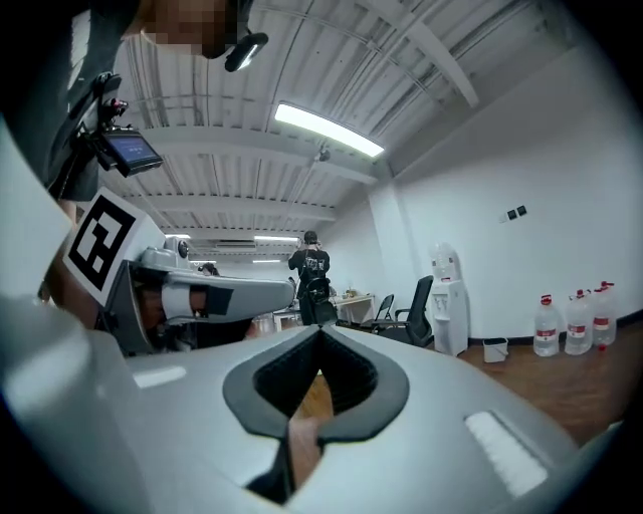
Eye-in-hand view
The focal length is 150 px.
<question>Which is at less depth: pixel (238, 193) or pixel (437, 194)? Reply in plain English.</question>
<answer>It looks like pixel (437, 194) is nearer.</answer>
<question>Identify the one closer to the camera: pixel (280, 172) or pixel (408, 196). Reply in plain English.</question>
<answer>It looks like pixel (408, 196) is nearer.</answer>
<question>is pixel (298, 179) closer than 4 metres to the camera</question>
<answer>Yes.</answer>
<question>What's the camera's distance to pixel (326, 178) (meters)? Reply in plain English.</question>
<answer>It's 2.7 metres away.</answer>
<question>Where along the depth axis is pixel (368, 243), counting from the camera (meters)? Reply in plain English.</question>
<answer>Somewhere near 2.8 metres.</answer>
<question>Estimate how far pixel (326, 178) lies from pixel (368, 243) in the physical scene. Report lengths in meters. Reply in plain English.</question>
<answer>My estimate is 1.5 metres.</answer>
